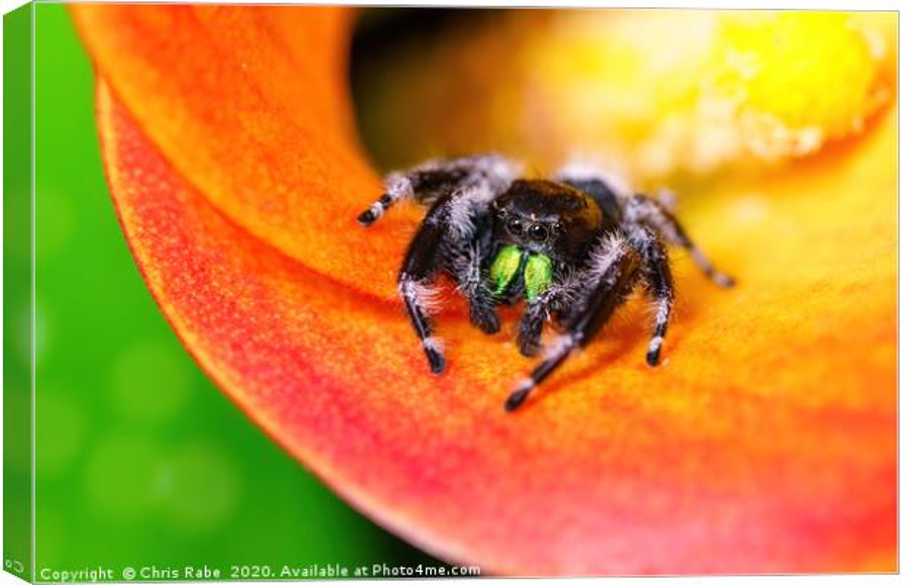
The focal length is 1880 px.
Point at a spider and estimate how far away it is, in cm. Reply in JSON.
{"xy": [533, 253], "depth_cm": 7.9}
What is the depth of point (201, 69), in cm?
7.0
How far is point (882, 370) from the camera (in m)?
0.067
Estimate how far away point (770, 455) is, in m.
0.066
